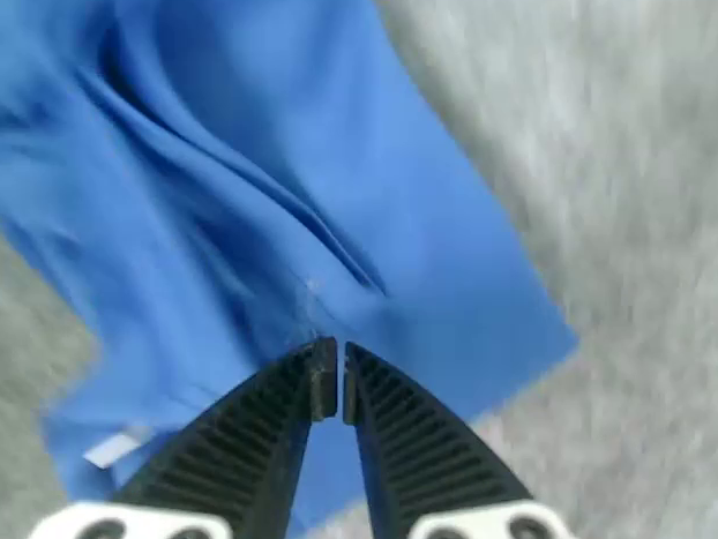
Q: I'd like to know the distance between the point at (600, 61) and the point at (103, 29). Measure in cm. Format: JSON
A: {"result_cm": 13}
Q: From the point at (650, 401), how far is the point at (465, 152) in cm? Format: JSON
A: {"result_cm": 11}
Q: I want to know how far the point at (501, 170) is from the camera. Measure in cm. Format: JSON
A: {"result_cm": 15}
